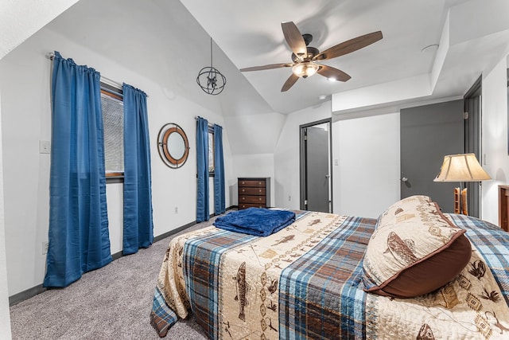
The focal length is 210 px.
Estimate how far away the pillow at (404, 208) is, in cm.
138.4
